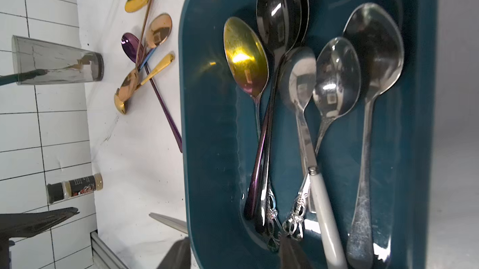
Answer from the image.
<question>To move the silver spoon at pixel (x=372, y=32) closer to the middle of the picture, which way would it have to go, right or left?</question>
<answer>left</answer>
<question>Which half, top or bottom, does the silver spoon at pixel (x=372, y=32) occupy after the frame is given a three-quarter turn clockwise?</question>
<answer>top</answer>
